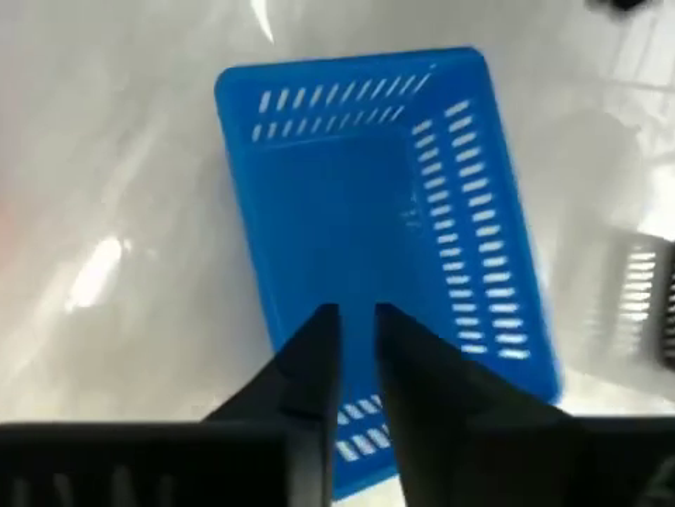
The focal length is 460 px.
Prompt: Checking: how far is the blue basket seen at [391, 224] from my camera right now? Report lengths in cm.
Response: 21.7 cm

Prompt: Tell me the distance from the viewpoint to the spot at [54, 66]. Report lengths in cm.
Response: 17.7 cm

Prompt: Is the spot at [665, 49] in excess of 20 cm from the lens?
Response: Yes

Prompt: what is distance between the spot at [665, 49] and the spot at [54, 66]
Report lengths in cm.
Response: 33.8 cm

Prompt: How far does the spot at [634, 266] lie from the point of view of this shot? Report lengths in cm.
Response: 26.7 cm

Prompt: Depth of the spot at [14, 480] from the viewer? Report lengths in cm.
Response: 3.4 cm

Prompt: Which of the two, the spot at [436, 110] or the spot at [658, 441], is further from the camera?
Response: The spot at [436, 110]

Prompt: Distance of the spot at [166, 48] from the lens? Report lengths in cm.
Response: 19.1 cm

